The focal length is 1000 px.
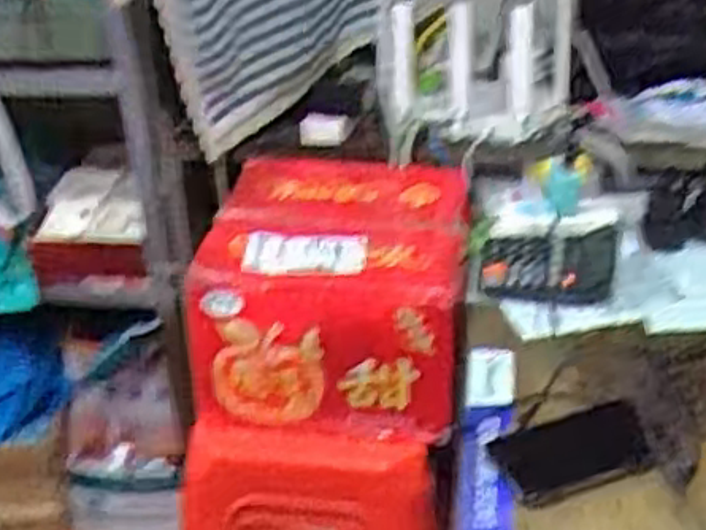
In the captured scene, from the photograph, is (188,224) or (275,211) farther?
(188,224)

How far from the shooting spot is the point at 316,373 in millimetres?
1089

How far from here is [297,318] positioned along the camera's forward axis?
1065 mm

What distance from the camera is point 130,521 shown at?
1.780 metres

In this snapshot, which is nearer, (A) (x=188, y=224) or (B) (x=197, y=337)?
(B) (x=197, y=337)

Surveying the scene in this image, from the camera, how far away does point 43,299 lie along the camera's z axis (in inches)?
64.04

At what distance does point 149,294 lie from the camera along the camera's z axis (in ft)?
5.080

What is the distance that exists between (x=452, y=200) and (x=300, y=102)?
323 millimetres

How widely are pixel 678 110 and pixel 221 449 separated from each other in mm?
832

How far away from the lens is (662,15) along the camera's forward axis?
2.561 metres

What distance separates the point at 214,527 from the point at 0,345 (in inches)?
27.85

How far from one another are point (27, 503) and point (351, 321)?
97.6 centimetres

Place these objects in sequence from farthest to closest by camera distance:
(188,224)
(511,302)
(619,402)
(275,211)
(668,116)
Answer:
1. (188,224)
2. (668,116)
3. (275,211)
4. (511,302)
5. (619,402)

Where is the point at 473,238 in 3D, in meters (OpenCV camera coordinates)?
(0.149, -0.032, 1.242)

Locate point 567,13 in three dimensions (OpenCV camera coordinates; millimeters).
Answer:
(329, -386, 1560)

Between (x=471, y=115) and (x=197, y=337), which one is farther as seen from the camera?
(x=471, y=115)

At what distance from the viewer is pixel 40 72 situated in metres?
1.552

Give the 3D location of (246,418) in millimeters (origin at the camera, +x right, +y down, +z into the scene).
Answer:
(-123, 177, 1142)

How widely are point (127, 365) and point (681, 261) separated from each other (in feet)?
3.027

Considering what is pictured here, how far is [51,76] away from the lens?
1.537 metres

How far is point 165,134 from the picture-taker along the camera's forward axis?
1.486 metres

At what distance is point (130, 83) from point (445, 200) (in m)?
0.498

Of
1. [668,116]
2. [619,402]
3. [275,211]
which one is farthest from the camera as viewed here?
[668,116]
